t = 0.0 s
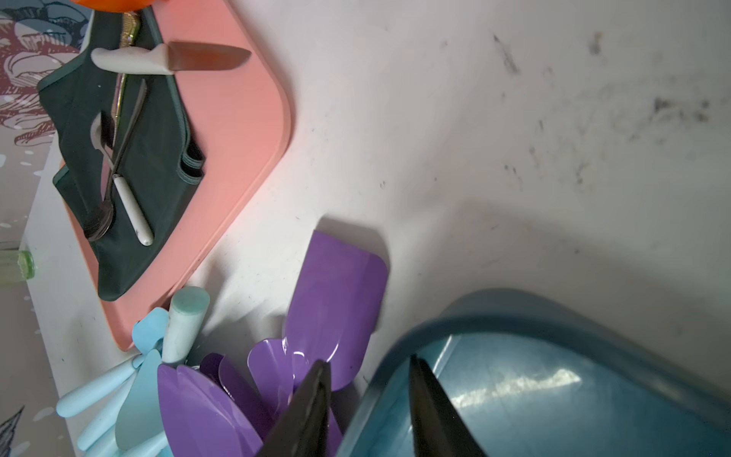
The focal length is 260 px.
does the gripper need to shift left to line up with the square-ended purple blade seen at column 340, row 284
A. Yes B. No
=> A
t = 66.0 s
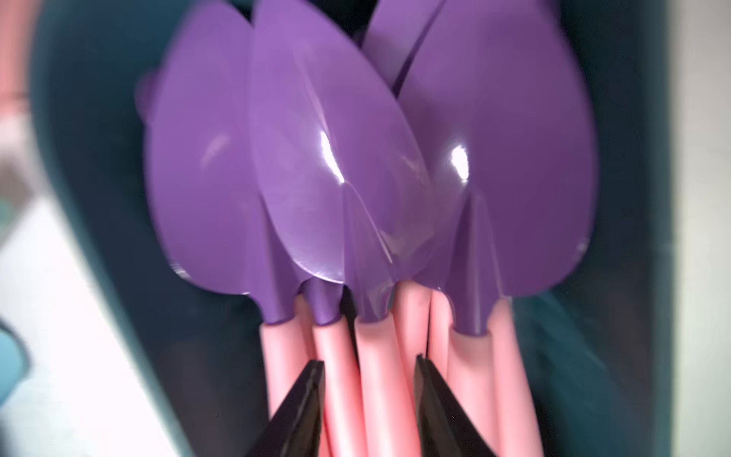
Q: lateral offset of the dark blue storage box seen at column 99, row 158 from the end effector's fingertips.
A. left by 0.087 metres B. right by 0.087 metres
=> A
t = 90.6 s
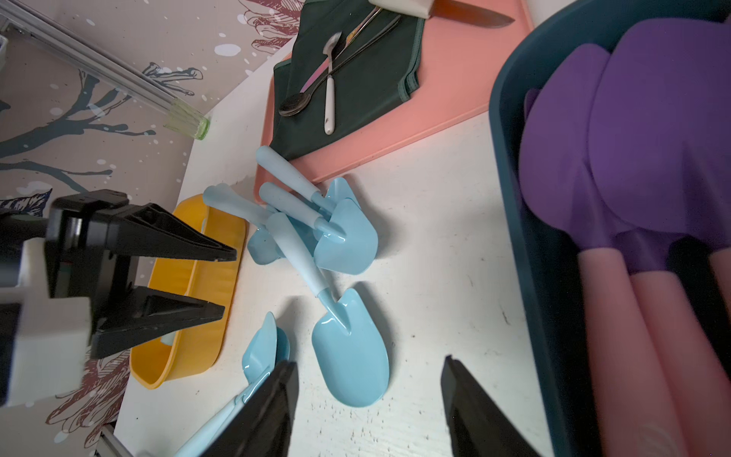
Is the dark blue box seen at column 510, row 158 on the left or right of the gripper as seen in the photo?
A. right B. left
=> A
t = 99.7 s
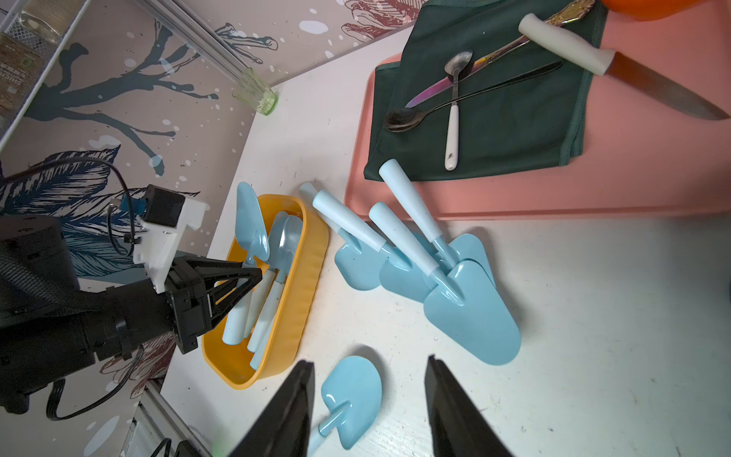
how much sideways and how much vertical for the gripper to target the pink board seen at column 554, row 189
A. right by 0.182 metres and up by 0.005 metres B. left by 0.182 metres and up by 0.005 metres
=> A
